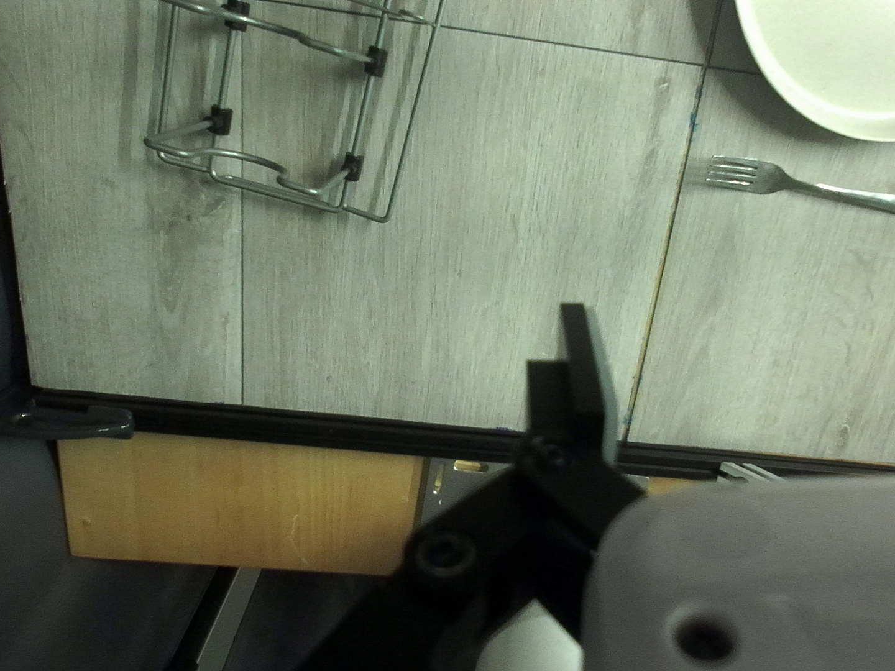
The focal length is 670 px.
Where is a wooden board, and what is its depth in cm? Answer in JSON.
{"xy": [834, 301], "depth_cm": 52.4}
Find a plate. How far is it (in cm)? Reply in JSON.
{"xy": [892, 68], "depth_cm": 45.9}
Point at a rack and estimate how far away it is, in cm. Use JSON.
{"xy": [196, 159], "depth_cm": 45.9}
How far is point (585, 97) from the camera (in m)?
0.461
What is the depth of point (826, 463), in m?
0.576
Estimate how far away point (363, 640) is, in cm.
8.7
